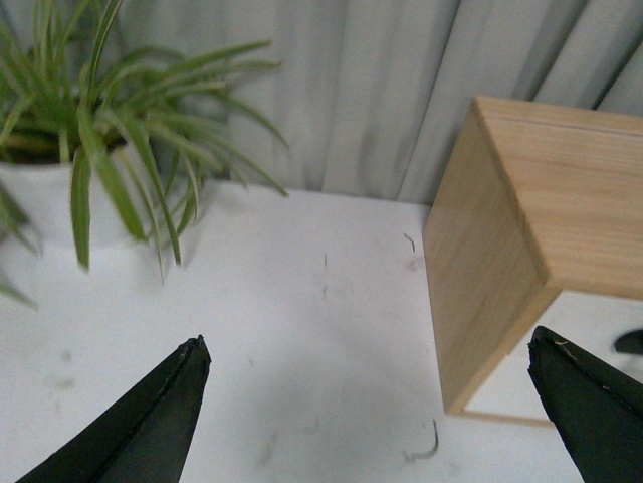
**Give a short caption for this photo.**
Robot gripper over a white tabletop

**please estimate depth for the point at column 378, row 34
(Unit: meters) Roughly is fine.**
about 0.44m

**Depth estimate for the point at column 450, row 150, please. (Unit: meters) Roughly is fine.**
about 0.52m

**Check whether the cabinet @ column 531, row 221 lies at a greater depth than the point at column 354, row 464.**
no

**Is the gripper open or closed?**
The gripper is open, with its two fingers wide apart.

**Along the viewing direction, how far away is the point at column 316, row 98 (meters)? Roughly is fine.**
about 0.50m

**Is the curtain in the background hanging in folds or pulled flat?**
It is hanging in loose vertical folds.

